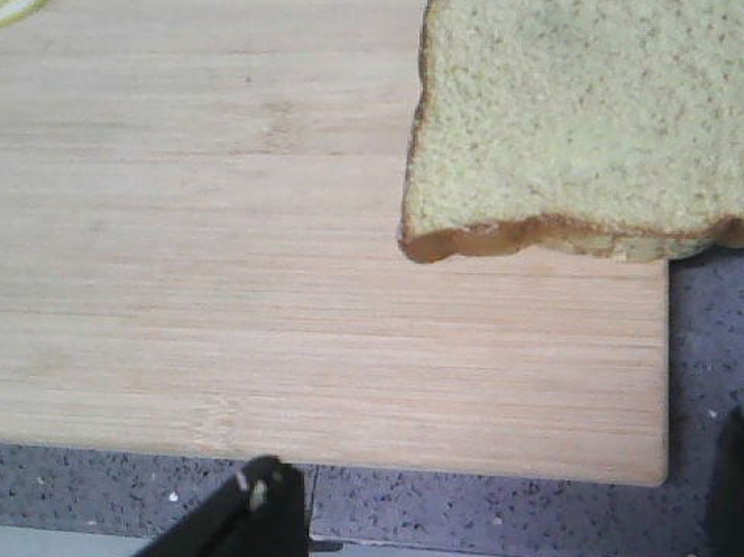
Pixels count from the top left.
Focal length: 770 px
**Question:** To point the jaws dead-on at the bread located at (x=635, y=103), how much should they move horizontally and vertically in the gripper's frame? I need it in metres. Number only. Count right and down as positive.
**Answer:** 0.044, -0.042

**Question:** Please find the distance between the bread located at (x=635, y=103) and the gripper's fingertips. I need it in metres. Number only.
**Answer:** 0.169

